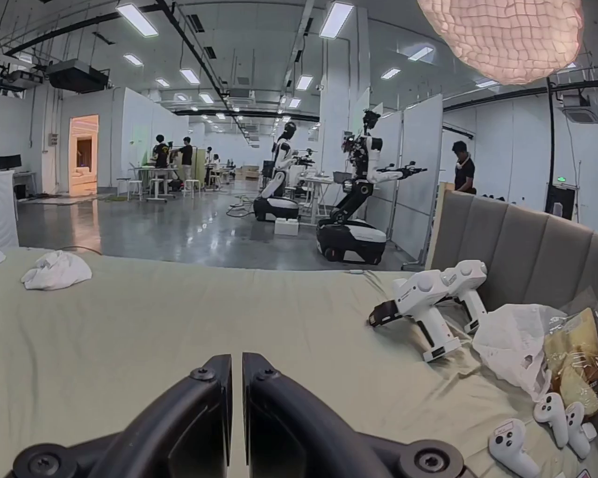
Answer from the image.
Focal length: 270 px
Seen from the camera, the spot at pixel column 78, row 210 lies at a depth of 375.1 centimeters.
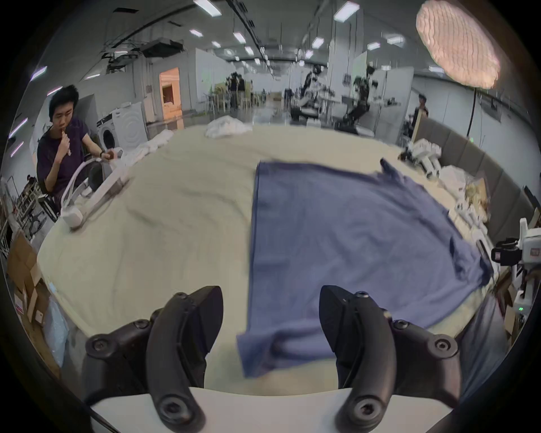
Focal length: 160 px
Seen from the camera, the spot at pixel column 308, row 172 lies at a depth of 41.9 centimeters.
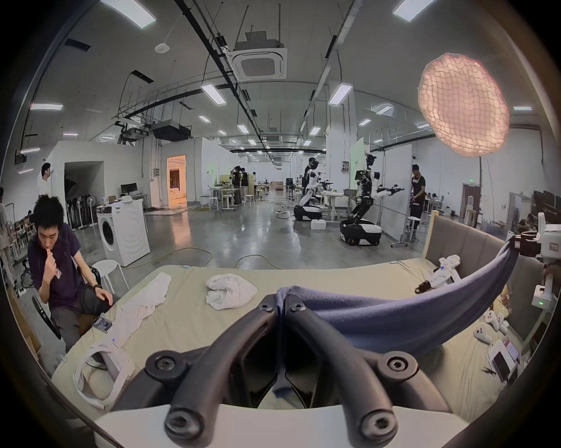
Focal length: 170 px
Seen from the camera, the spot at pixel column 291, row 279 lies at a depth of 87.9 centimeters.
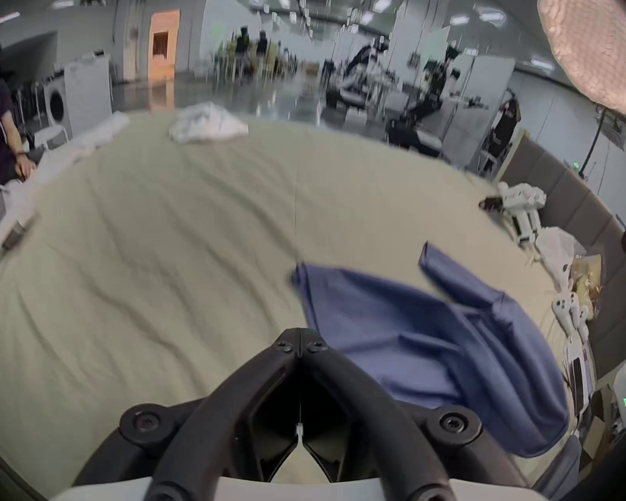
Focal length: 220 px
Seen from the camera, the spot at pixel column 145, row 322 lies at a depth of 19.0 centimeters.
